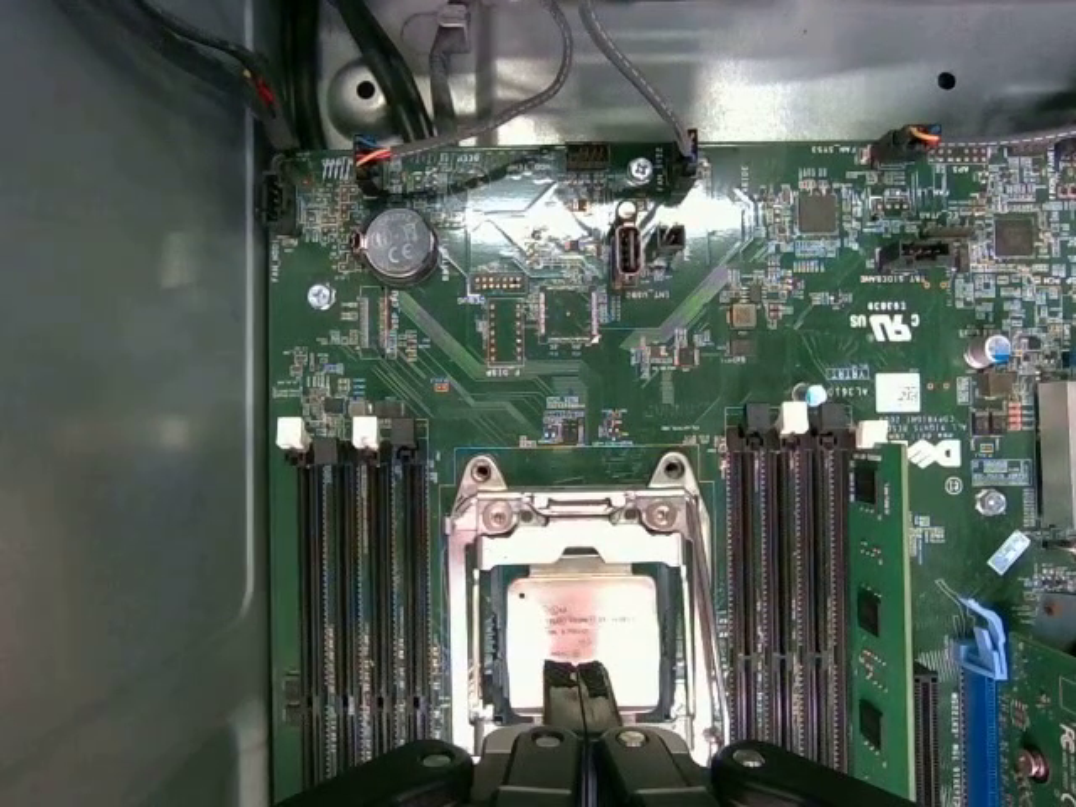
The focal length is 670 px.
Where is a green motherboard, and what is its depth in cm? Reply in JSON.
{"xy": [577, 318], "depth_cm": 19.5}
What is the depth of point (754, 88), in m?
0.209
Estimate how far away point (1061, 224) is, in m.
0.194
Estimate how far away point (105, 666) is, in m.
0.126
